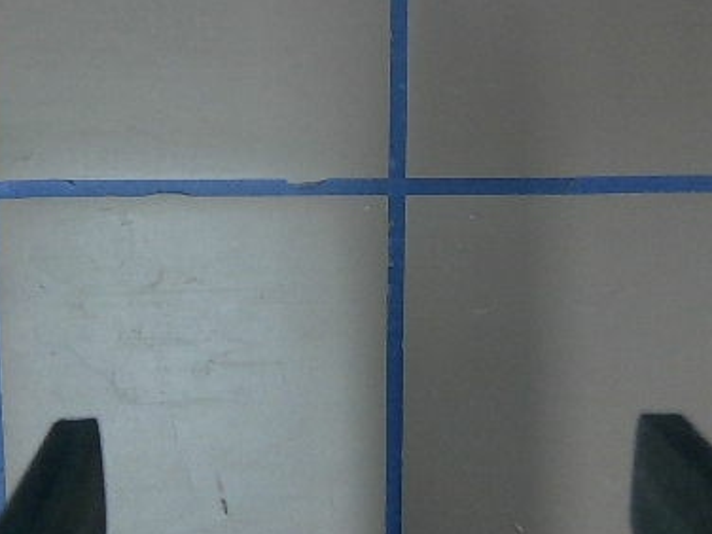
Q: Along the viewing direction, how far away is point column 91, row 311?
A: around 19.9 inches
Q: So how far is point column 508, row 364 from point column 313, row 199?
A: around 5.9 inches
Q: Let me know the depth of point column 231, row 150.
A: around 19.7 inches
Q: Point column 616, row 516 is how far from the camera?
A: around 21.1 inches
Q: Range to point column 370, row 516?
A: around 20.8 inches
Q: How much distance separates the camera from point column 313, row 199?
A: around 19.9 inches
